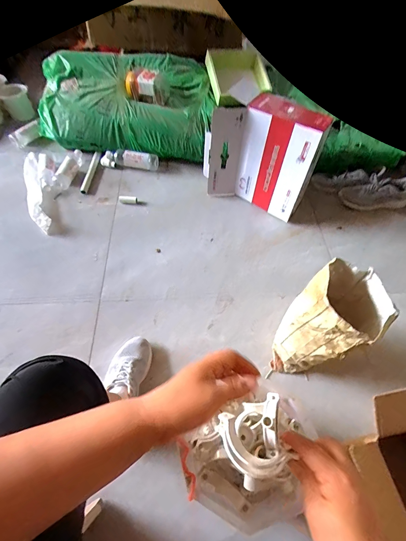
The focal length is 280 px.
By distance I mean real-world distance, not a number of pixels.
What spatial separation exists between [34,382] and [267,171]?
3.237 ft

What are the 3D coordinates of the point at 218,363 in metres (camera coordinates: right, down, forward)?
(0.016, 0.101, 0.304)

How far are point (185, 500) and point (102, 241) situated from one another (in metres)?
0.815

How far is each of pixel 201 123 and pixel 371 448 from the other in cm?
125.0

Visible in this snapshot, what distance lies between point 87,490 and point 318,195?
3.998 feet

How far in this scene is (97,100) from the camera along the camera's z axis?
51.71 inches

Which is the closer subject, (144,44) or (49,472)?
(49,472)

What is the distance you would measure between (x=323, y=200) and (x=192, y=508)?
1117 millimetres

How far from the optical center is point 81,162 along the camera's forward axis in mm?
1307

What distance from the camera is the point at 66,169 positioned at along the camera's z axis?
121.8 cm

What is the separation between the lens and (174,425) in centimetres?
25.9

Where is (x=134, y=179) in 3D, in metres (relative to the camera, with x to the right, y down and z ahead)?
(-0.317, -0.421, 1.301)

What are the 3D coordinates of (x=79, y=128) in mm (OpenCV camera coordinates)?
(-600, -690, 1373)

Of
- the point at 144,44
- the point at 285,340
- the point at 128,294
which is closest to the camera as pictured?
the point at 285,340

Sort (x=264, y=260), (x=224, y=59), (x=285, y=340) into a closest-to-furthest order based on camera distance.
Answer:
(x=285, y=340) → (x=264, y=260) → (x=224, y=59)

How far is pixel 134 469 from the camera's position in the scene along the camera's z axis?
0.656 metres

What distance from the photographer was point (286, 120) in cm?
90.5

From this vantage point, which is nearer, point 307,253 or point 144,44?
point 307,253

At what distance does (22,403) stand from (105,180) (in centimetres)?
110.2

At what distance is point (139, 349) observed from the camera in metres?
0.773

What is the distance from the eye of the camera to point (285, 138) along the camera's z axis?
94.0 centimetres

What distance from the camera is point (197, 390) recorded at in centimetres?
26.8

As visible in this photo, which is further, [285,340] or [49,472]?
[285,340]
